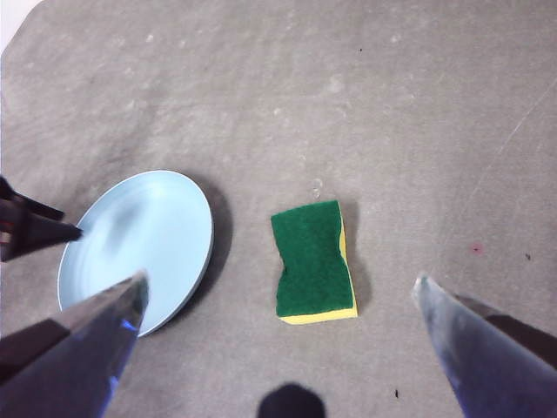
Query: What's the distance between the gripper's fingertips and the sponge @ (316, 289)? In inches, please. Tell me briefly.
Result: Roughly 7.9 inches.
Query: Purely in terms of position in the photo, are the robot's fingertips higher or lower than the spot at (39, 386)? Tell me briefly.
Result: The robot's fingertips are higher in the photo.
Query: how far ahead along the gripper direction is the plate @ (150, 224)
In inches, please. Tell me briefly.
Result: I'd say 11.8 inches.
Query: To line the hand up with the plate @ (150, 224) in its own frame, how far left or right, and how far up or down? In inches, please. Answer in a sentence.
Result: It's 6.1 inches to the left and 4.3 inches down in the gripper's frame.
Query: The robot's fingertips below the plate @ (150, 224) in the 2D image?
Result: Yes.
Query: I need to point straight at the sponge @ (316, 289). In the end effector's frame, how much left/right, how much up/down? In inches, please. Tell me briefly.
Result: Go 1.0 inches to the right and 4.3 inches down.
